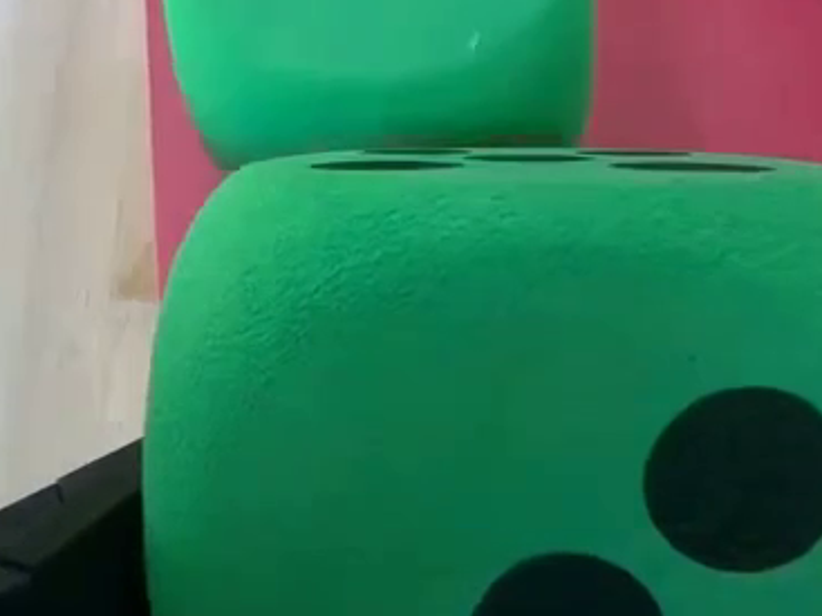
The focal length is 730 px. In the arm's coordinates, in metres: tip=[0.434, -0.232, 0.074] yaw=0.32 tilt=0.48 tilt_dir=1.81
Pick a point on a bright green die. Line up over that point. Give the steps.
Bright green die: at (556, 422)
Where the gripper would land: (527, 419)
Error right in the picture: about -0.004 m
Error up in the picture: about 0.003 m
Picture right, in the arm's axes = (cos(yaw), sin(yaw)) = (cos(0.32), sin(0.32)) = (0.949, 0.315)
Picture up, in the arm's axes = (-sin(yaw), cos(yaw)) = (-0.315, 0.949)
Move = error right * picture right + error up * picture up = -0.004 * (0.949, 0.315) + 0.003 * (-0.315, 0.949) = (-0.005, 0.002) m
Target = tip + move = (0.434, -0.232) + (-0.005, 0.002) = (0.429, -0.230) m
Length of the move = sqrt((-0.005)^2 + 0.002^2) = 0.005 m
Lined up before the move (within 0.02 m)? 0.005 < 0.02, so yes
